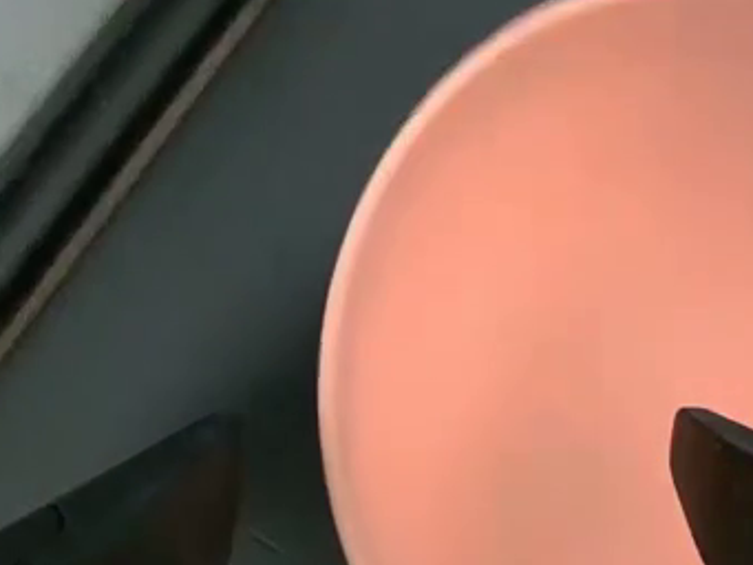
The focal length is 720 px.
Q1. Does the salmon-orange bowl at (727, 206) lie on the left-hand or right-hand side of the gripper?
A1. Right

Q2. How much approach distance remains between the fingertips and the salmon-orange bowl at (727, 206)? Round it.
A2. 0.08 m

